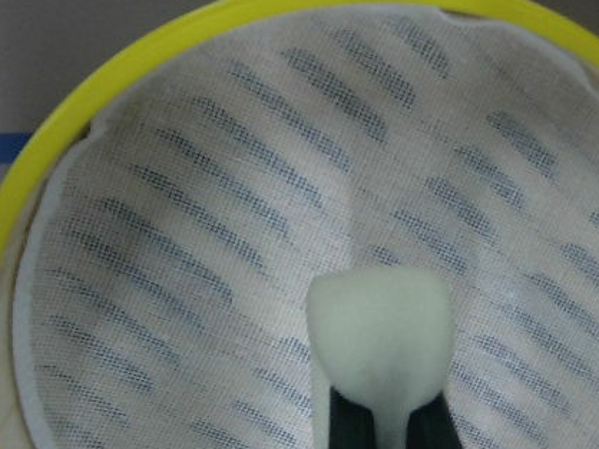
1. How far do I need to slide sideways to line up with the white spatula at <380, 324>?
0.1 inches to the left.
